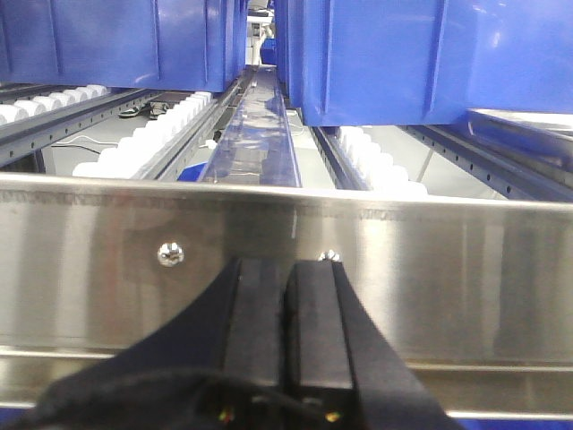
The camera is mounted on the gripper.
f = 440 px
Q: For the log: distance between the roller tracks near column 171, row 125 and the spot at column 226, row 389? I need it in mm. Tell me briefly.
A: Estimated: 390 mm.
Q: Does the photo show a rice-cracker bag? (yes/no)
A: No.
